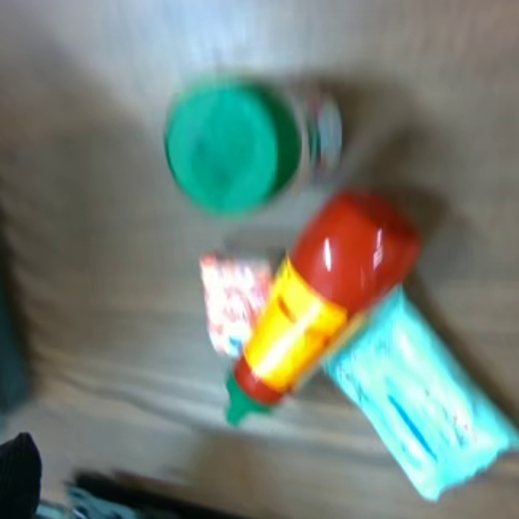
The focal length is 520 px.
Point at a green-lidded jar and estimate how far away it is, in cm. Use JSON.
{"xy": [253, 142], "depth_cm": 24.2}
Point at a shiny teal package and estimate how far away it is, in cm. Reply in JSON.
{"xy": [444, 428], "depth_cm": 30.9}
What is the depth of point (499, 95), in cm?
26.2
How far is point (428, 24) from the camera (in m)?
0.266
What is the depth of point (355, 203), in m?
0.269
